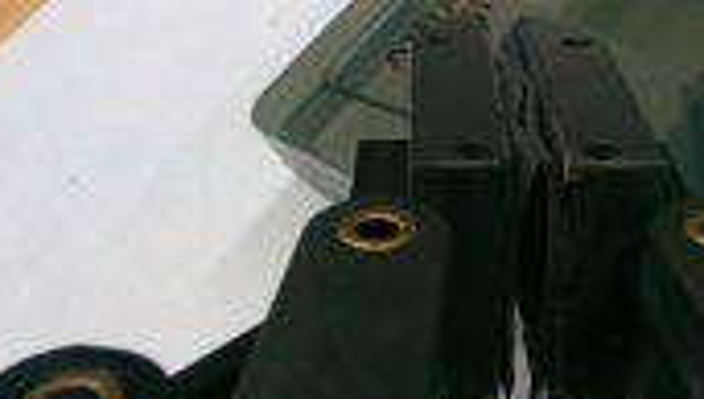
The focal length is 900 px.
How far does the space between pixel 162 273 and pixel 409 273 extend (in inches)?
6.52

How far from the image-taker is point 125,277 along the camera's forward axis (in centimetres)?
23.4

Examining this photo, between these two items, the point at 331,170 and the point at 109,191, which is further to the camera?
the point at 109,191

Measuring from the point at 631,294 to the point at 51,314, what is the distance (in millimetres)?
183

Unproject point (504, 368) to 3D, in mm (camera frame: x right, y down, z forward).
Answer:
(16, 17, 90)

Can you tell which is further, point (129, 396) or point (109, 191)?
point (109, 191)

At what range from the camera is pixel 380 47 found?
0.596 ft

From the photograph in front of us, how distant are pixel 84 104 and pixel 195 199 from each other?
0.202ft

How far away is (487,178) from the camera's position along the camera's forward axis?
8.5cm

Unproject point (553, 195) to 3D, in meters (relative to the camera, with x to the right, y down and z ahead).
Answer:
(0.020, 0.000, 0.086)

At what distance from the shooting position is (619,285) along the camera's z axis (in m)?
0.086

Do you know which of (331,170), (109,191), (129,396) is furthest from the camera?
(109,191)

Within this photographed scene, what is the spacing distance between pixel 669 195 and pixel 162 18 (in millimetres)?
227

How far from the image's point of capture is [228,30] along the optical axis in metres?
0.269

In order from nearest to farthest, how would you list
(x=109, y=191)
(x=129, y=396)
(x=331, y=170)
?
(x=129, y=396) < (x=331, y=170) < (x=109, y=191)

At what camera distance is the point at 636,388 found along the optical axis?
3.33 inches

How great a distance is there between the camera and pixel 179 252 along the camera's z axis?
23.1cm

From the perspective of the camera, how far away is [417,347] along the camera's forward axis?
0.065 metres

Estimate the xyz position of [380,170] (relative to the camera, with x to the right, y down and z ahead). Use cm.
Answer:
(0.3, -0.3, 9.7)

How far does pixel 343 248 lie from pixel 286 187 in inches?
6.08

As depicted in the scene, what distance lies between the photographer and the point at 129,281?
0.764 feet

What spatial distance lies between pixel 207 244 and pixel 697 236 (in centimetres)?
16.7
